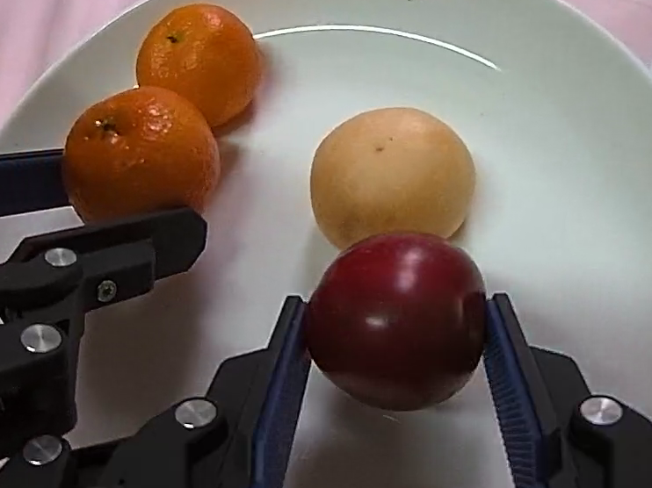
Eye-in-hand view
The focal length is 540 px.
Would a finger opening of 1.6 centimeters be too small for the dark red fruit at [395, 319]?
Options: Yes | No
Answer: Yes
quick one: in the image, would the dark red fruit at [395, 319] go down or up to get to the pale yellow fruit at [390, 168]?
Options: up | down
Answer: up
